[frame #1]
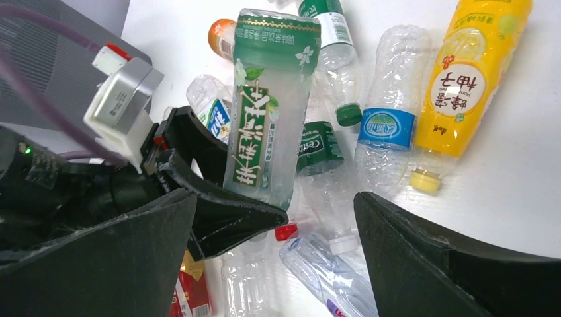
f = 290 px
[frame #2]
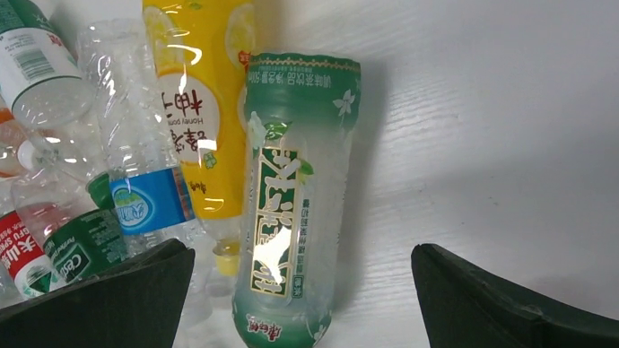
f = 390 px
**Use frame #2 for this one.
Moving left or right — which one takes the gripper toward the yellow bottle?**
left

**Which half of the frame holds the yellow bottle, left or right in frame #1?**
right

